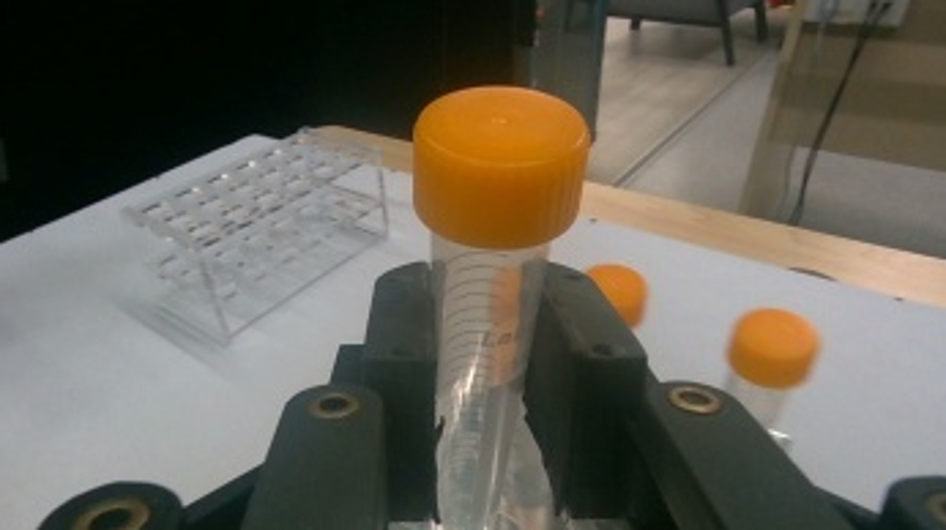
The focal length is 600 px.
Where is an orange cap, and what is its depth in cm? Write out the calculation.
Position in the image: (772, 351)
Edges: (758, 384), (787, 313)
Apparent size = sqrt((787 - 758)^2 + (384 - 313)^2) = 77 px
Actual size: about 2.1 cm
Distance from the camera = focal length * actual size / apparent size = 600 * 2.1 / 77 = 16.4 cm
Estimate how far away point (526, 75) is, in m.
1.58
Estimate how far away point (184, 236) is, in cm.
33.7
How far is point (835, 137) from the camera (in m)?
1.30
